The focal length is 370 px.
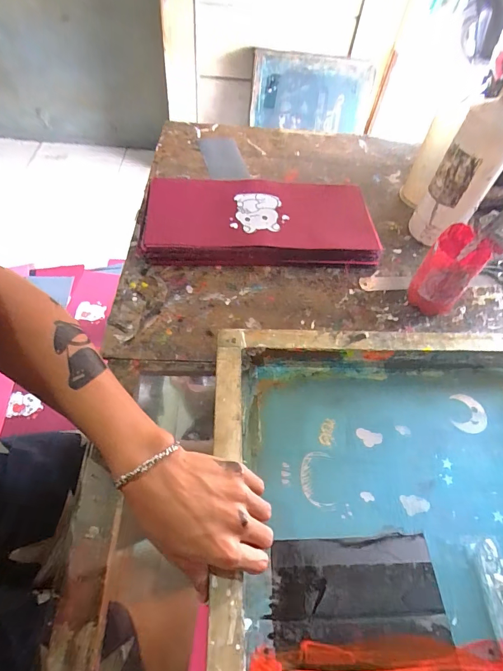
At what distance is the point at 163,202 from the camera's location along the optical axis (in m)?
0.656

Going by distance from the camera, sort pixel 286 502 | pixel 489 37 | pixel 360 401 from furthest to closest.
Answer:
pixel 489 37 → pixel 360 401 → pixel 286 502

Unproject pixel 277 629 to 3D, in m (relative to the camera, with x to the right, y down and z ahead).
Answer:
(0.022, 0.254, 0.328)

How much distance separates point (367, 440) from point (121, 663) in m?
0.318

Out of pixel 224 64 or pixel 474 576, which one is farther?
pixel 224 64

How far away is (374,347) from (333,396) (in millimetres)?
78

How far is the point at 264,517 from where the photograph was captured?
0.320 m

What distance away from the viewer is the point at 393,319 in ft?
1.757

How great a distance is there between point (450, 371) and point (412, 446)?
120mm

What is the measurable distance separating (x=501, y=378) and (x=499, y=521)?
178 mm

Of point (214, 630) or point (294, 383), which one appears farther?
point (294, 383)

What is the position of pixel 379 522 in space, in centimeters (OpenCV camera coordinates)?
(13.0, 19.0, 38.3)

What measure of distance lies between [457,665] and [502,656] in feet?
0.137

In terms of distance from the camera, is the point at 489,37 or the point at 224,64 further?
the point at 489,37

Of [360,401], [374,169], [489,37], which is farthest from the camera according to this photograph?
[489,37]

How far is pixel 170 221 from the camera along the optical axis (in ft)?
2.105

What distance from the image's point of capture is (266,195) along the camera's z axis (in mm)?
609

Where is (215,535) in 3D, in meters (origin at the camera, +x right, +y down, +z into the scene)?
(-0.026, 0.146, 0.277)

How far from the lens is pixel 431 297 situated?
1.661 feet

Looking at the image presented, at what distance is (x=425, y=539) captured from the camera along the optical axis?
1.238ft

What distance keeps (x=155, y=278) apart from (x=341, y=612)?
44.9cm

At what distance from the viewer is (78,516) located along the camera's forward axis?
0.370 metres

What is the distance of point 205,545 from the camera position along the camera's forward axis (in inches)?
10.82
